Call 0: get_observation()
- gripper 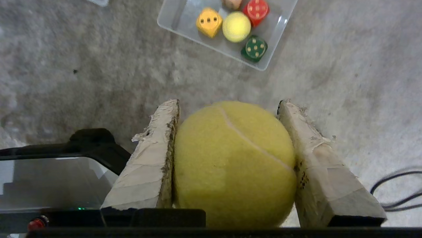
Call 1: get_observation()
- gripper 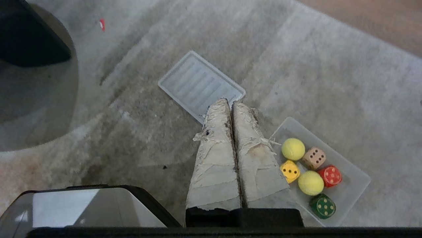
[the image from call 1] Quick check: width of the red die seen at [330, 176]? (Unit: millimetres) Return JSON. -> {"estimate_mm": 51}
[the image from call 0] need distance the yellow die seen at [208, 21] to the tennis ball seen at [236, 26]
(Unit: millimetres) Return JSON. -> {"estimate_mm": 64}
